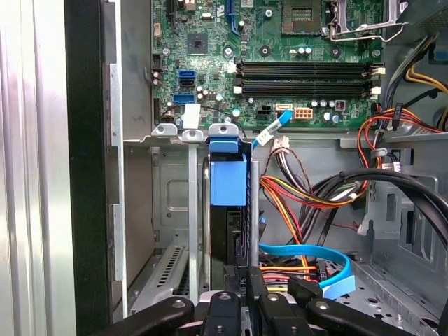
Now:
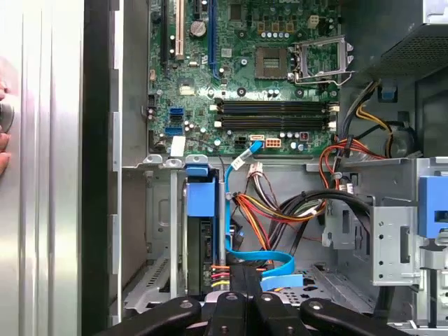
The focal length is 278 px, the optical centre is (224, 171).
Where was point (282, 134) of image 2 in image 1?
[314, 103]
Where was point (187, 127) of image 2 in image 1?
[201, 93]
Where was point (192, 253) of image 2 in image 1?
[217, 250]
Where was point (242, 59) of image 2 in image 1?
[266, 9]
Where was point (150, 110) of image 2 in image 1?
[156, 74]
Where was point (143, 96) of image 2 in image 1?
[147, 56]
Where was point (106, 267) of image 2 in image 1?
[107, 274]
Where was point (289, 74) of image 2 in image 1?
[323, 29]
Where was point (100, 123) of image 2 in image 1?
[91, 78]
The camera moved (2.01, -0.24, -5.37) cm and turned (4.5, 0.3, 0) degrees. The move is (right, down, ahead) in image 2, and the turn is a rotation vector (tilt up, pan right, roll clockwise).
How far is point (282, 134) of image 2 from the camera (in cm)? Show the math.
In image 1: (314, 103)
Lens distortion: small
Corrected for the turn = (314, 103) rotated by (-4.5, -0.3, 0) degrees = (311, 126)
Disparity in x = 311 − 282 = 29 px
Pixels from centre = 311 − 224 = 87 px
Depth = (focal length × move right − pixels from centre × move ahead) ÷ disparity = (278 × 2.01 − 87 × (-5.37)) ÷ 29 = (558.78 − (-467.19)) ÷ 29 = 1025.97 ÷ 29 = 35.4 cm
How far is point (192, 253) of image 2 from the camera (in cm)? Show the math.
In image 1: (217, 250)
Lens distortion: small
Corrected for the turn = (217, 250) rotated by (-4.5, -0.3, 0) degrees = (215, 274)
Disparity in x = 215 − 192 = 23 px
Pixels from centre = 215 − 224 = -9 px
Depth = (focal length × move right − pixels from centre × move ahead) ÷ disparity = (278 × 2.01 − (-9) × (-5.37)) ÷ 23 = (558.78 − 48.33) ÷ 23 = 510.45 ÷ 23 = 22.2 cm
